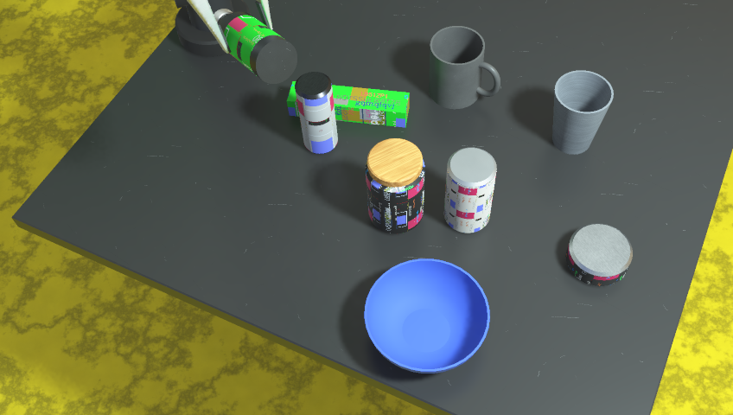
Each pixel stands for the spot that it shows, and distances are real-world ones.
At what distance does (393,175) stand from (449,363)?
25.2cm

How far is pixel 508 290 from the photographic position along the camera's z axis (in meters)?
1.122

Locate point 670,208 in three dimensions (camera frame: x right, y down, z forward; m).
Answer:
(0.439, 0.002, 1.184)

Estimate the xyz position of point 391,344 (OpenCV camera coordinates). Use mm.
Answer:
(33, 179, 1072)

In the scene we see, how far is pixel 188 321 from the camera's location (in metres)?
1.915

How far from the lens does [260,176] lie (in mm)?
1248

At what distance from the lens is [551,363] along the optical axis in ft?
3.477

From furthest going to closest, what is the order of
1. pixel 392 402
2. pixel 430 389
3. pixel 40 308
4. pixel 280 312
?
pixel 40 308 > pixel 392 402 > pixel 280 312 > pixel 430 389

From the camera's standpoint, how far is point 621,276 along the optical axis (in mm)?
1106

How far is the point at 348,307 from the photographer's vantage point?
1.117 meters

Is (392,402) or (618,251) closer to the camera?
(618,251)

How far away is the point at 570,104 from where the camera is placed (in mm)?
1240

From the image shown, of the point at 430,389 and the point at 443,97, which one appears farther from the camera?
the point at 443,97

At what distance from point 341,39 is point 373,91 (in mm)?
167

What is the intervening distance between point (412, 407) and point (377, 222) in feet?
2.421

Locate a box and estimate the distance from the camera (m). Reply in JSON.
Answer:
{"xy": [363, 105], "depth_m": 1.270}

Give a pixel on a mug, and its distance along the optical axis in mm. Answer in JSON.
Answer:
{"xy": [461, 77], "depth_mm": 1246}

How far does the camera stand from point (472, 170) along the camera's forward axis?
3.564 ft

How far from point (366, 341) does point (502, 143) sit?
0.389 meters
